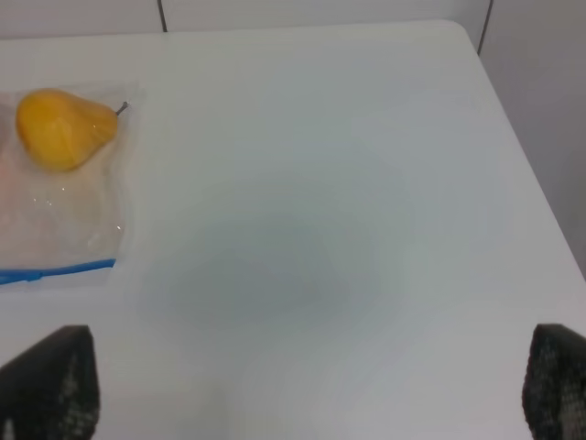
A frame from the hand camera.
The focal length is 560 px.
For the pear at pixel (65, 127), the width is 80 millimeters.
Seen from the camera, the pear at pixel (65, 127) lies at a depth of 461 millimeters.
